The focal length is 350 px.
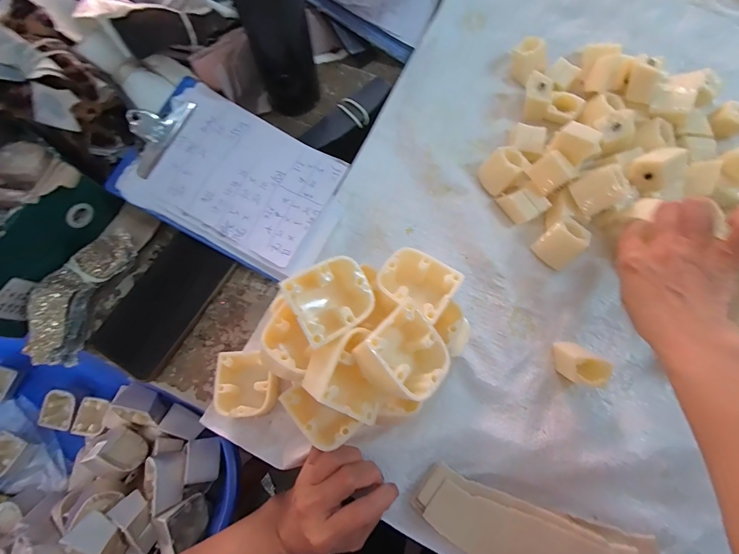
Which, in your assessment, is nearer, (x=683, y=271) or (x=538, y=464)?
(x=683, y=271)

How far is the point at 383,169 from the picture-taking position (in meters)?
0.39

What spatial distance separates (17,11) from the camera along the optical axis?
30.4cm

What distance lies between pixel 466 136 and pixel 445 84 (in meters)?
0.07

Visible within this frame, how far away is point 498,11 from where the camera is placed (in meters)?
0.45

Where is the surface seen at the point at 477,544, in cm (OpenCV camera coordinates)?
(9.2, 22.6, 30.2)

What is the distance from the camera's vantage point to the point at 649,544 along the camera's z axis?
30.2 centimetres

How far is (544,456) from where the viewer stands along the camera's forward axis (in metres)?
0.31

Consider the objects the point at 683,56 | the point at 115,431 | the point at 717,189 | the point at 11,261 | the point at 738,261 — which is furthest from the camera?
the point at 115,431

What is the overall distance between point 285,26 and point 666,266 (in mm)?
400

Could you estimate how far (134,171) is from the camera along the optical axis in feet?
1.13

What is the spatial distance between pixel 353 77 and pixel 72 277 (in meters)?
0.39

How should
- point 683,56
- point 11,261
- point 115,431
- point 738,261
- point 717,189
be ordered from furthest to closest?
point 115,431, point 683,56, point 717,189, point 11,261, point 738,261

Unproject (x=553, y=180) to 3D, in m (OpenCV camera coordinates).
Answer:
(0.189, -0.099, 0.358)

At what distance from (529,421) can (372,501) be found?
0.16 metres

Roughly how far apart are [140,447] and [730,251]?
66.9 centimetres

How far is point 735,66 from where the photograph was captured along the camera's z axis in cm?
42.8

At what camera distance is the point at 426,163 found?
39.7 centimetres

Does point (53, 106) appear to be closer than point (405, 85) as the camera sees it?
Yes

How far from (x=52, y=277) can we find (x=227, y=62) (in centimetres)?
27.6

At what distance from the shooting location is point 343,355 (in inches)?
9.11

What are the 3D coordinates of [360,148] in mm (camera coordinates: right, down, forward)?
(-10, -147, 396)

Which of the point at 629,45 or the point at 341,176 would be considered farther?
the point at 629,45
